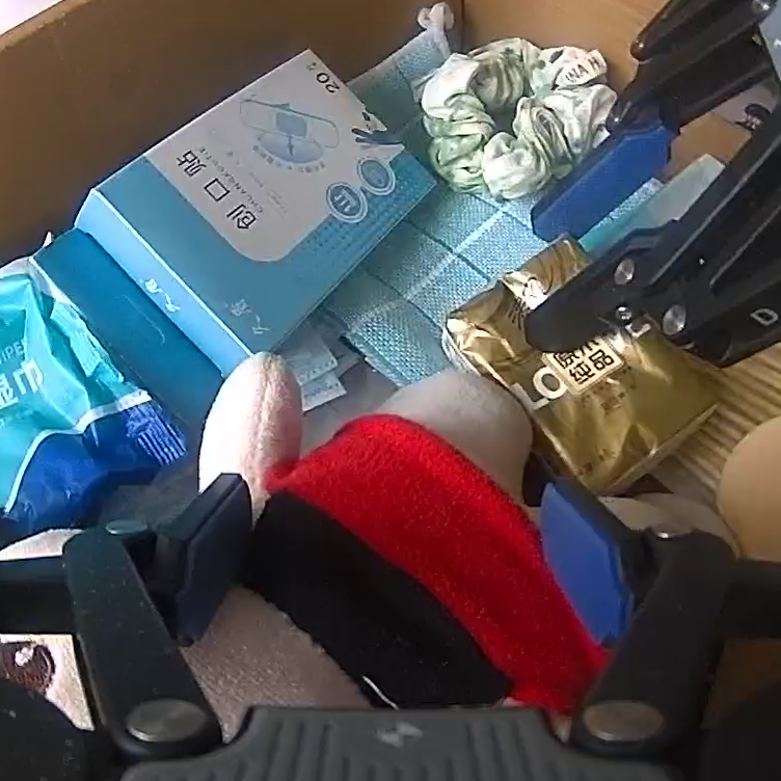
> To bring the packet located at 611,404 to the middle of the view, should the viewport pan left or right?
Right.
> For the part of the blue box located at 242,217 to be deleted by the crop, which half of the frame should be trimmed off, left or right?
Left.
